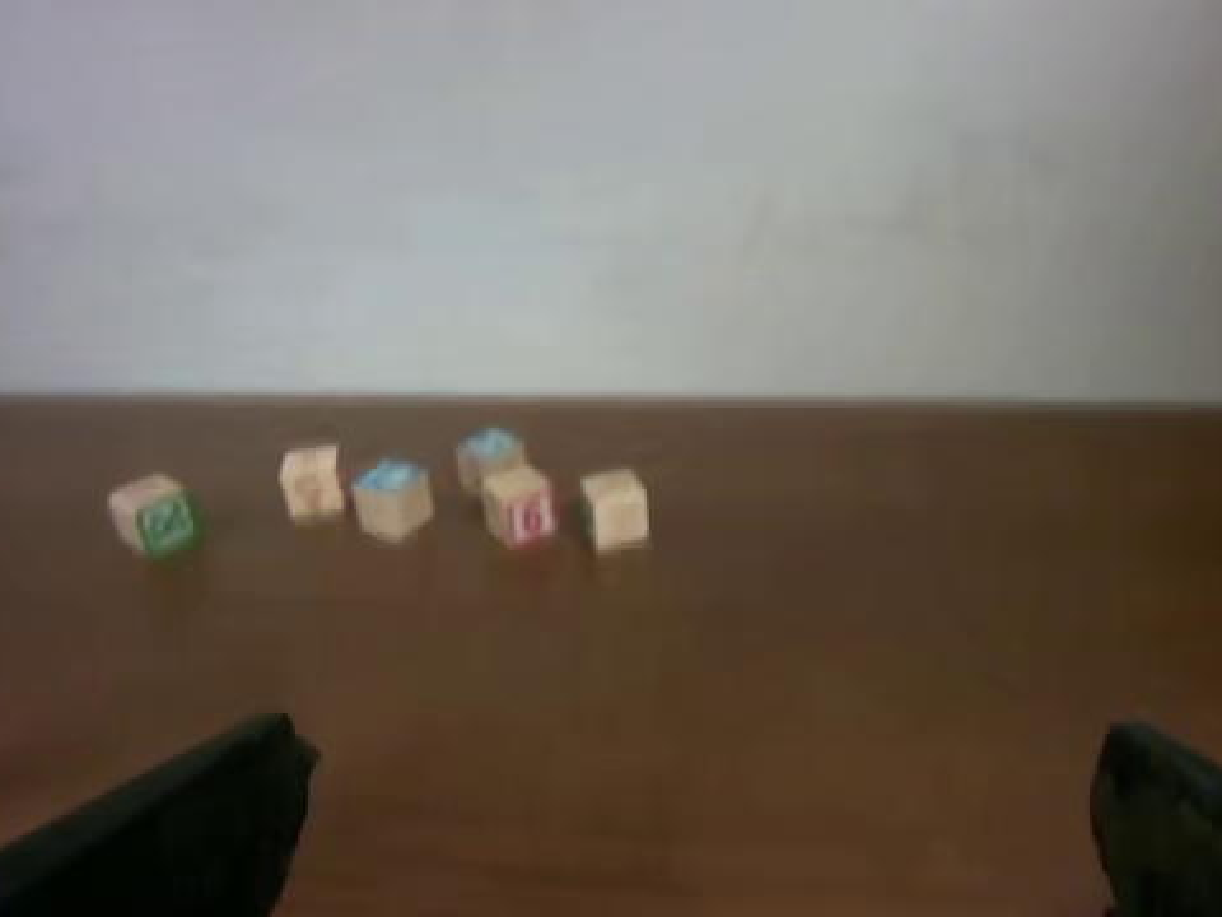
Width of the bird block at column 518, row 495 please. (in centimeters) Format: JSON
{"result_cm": 3.8}
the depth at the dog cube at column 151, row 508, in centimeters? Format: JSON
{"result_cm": 44.5}
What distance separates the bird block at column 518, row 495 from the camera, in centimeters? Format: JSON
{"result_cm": 44.9}
